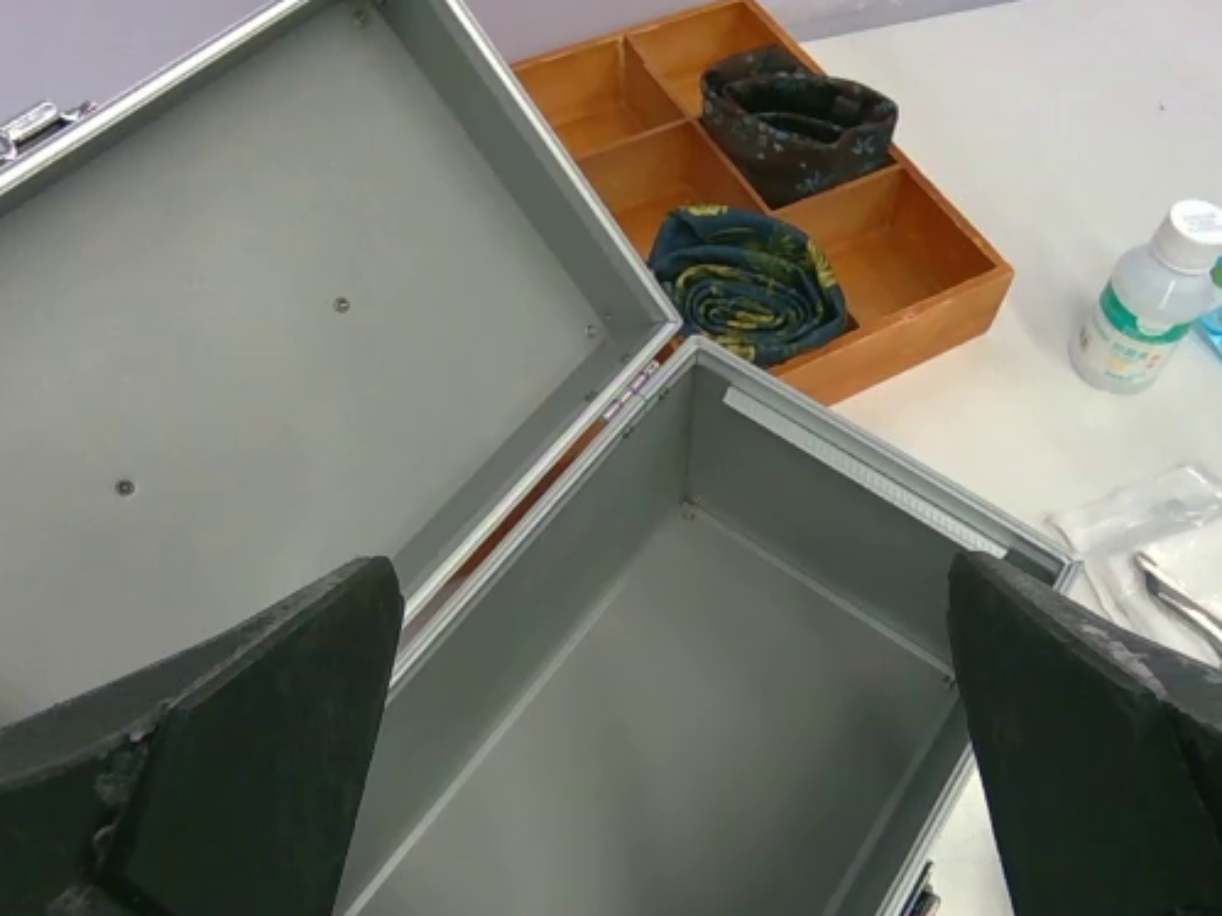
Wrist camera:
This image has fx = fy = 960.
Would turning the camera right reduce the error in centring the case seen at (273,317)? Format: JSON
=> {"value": "no"}
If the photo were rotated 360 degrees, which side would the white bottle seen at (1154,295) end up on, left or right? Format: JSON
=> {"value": "right"}
